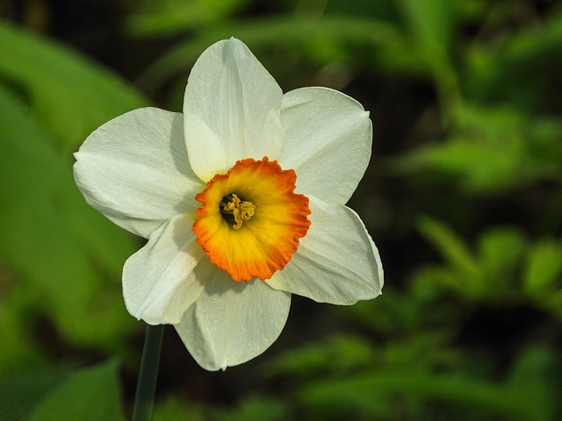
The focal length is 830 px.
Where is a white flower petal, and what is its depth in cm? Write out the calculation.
Pixel: (231, 110)
Edge pixels: (226, 172), (234, 39)
Span in pixels = √((234 - 226)² + (172 - 39)²) = 133 px
True span ≈ 2.9 cm
Distance = focal length · true span / span in pixels = 830 · 2.9 / 133 = 18.1 cm
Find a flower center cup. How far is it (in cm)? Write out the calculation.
Pixel: (251, 218)
Edge pixels: (231, 275), (273, 160)
Span in pixels = √((273 - 231)² + (275 - 160)²) = 122 px
True span ≈ 2.7 cm
Distance = focal length · true span / span in pixels = 830 · 2.7 / 122 = 18.4 cm
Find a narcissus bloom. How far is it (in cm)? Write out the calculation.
Pixel: (234, 204)
Edge pixels: (221, 41), (248, 360)
Span in pixels = √((248 - 221)² + (360 - 41)²) = 320 px
True span ≈ 7.0 cm
Distance = focal length · true span / span in pixels = 830 · 7.0 / 320 = 18.2 cm
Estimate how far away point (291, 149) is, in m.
0.19
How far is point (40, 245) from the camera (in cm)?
28.3
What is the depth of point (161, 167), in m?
0.18
